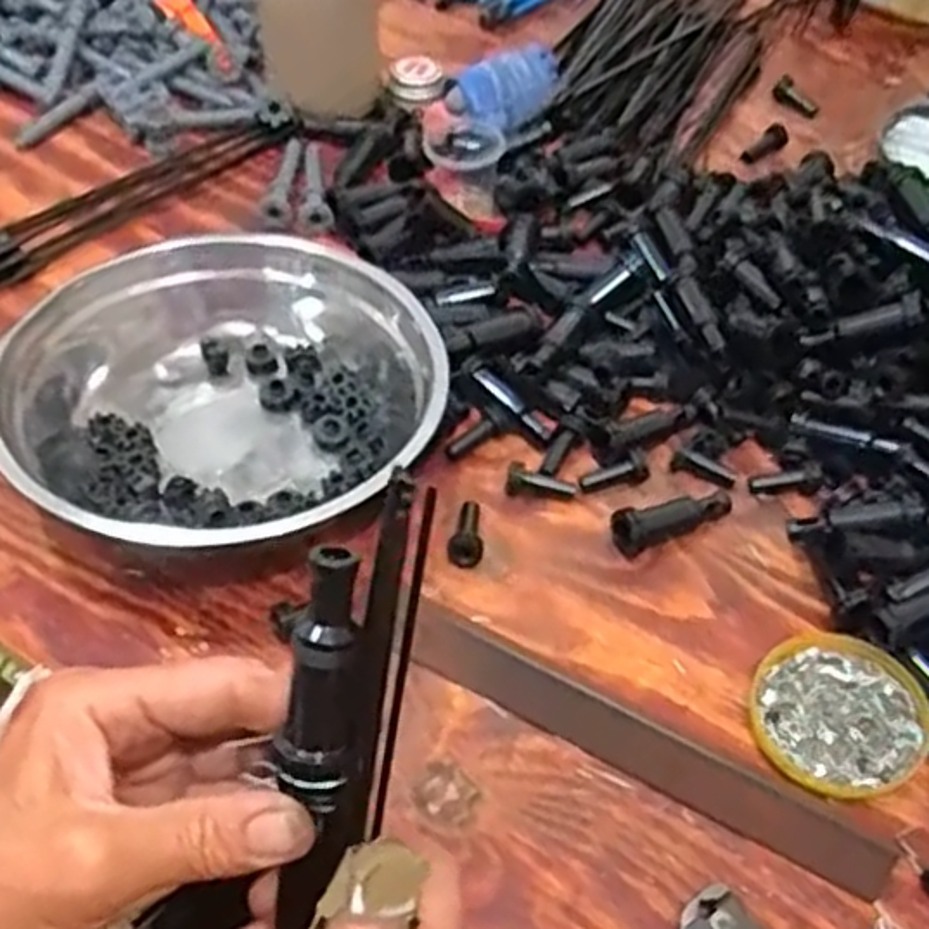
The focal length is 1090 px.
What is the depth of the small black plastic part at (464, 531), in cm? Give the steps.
Opposite edges: (465, 501), (465, 570)
Actual size ≈ 3.6 cm
Size in pixels = 570 - 501 = 69 px
Depth = focal length · actual size / size in pixels = 1090 · 3.6 / 69 = 56.9 cm
